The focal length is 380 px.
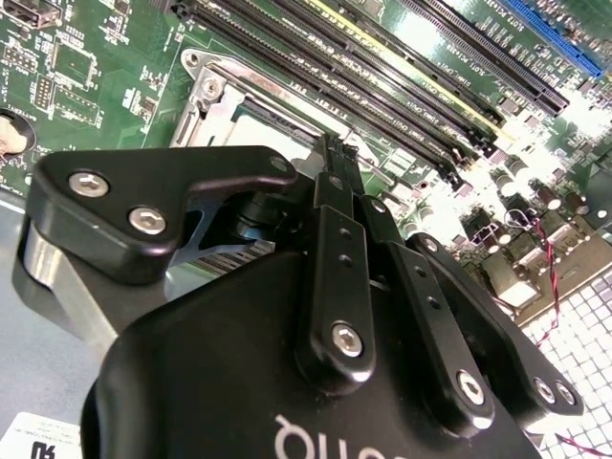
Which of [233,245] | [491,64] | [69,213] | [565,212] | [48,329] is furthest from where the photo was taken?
[565,212]

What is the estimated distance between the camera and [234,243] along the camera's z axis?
114 mm

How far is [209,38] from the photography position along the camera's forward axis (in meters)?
0.161

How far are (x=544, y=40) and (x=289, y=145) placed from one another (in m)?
0.118

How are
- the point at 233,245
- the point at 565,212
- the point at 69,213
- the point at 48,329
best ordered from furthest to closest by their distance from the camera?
1. the point at 565,212
2. the point at 48,329
3. the point at 233,245
4. the point at 69,213

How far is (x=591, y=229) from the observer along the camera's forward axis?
19.5cm

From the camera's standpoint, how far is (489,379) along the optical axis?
0.099 meters

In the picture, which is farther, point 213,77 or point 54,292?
point 213,77

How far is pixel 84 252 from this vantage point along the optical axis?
0.072m

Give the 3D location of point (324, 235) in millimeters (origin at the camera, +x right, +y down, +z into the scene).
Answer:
(5, 2, 94)

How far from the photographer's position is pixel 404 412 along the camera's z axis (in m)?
0.070

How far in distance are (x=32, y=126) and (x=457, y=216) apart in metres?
0.228

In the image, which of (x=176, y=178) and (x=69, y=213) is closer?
(x=69, y=213)

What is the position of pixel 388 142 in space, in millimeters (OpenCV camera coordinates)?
(42, -42, 186)

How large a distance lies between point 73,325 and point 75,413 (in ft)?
0.344

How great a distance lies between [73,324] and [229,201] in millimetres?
51

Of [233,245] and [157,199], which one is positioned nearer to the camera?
[157,199]

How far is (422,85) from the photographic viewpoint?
6.64 inches

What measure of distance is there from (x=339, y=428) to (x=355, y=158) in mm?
120

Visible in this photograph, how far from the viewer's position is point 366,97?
170 millimetres

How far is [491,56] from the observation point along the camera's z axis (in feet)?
0.516

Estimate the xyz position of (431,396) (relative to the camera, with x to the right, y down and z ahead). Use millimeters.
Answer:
(25, 33, 73)
